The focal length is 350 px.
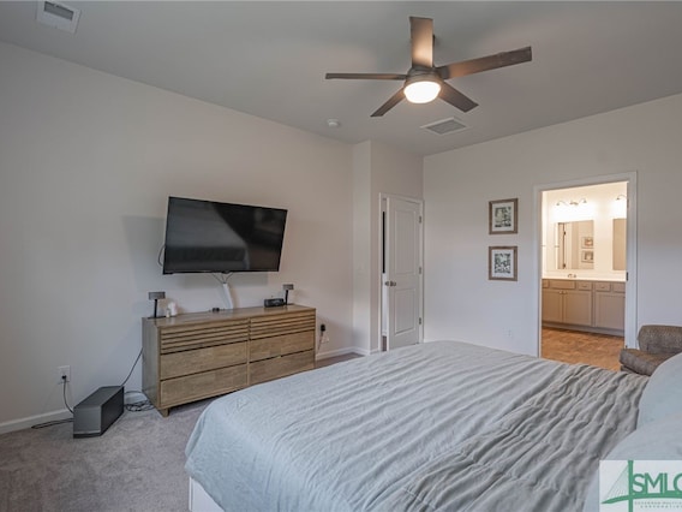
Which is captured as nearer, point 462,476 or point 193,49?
point 462,476

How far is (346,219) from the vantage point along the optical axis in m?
4.59

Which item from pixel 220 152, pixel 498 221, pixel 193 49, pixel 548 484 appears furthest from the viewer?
pixel 498 221

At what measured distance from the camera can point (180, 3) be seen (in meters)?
2.08

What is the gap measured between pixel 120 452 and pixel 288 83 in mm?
3033

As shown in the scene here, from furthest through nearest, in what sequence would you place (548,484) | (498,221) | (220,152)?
(498,221) → (220,152) → (548,484)

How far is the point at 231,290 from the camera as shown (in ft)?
11.7

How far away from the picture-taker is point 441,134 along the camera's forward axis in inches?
168

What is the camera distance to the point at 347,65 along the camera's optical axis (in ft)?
8.97

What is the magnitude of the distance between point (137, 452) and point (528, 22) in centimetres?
372

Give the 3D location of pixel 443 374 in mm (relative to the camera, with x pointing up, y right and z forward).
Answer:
(-594, 516, 1744)

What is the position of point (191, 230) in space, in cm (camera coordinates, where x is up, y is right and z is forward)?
(22, -129, 298)

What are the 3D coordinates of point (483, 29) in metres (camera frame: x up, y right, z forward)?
(1.49, 0.94, 2.29)

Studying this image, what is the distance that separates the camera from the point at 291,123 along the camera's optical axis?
3.92 m

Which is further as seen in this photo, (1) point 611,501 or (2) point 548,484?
(2) point 548,484

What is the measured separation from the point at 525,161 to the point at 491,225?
2.80 ft

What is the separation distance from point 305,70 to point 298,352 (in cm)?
257

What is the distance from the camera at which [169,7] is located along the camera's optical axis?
213 cm

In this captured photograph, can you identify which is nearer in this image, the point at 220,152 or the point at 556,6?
the point at 556,6

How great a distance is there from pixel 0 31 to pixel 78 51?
17.0 inches

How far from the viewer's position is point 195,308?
330cm

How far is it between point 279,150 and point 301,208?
0.70 metres

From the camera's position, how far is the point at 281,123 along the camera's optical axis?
154 inches
